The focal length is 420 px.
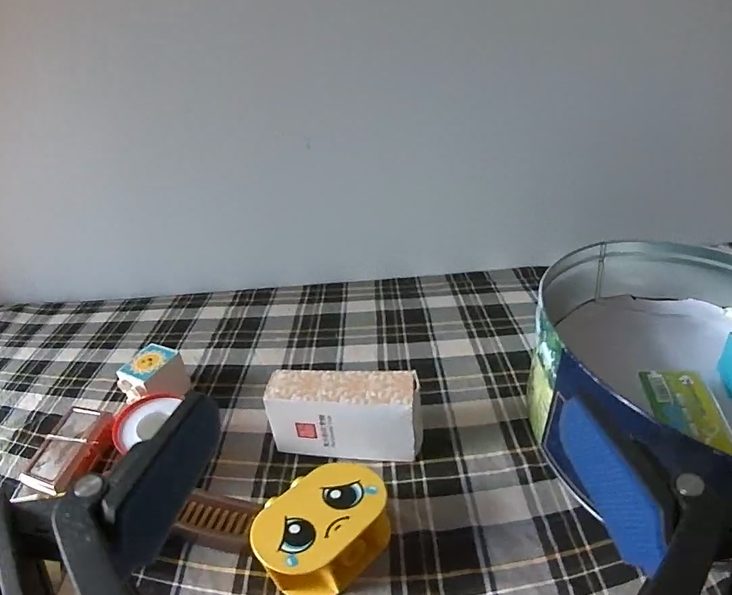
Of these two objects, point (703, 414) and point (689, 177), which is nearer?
point (703, 414)

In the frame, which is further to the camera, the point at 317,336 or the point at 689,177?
the point at 689,177

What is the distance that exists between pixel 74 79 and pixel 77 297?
252 millimetres

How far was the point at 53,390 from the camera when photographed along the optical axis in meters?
0.26

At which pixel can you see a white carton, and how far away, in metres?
(345,423), 0.200 metres

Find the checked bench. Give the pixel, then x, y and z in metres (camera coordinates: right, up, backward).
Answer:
[468, 535], at (0.045, -0.109, -0.162)

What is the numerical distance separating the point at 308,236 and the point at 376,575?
30.5 centimetres

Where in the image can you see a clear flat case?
(66, 450)

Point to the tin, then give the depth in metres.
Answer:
(705, 251), 0.264 metres

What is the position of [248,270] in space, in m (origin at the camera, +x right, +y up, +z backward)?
(-0.118, 0.026, -0.404)

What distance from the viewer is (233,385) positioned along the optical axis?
27.4cm

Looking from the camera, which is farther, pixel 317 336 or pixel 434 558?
pixel 317 336

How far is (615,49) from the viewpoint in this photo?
11.88 inches

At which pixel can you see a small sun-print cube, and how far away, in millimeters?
[152, 369], 240 millimeters

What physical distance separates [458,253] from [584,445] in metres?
0.32

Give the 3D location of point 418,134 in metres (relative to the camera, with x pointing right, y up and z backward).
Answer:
(0.046, 0.146, -0.349)

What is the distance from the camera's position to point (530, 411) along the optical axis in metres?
0.22

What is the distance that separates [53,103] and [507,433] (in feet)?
1.69

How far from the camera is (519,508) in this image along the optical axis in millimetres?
170

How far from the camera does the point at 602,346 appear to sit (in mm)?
262

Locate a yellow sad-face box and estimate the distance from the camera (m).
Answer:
(323,528), 0.142 m

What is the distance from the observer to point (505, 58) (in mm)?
314

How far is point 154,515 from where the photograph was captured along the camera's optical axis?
0.07 metres
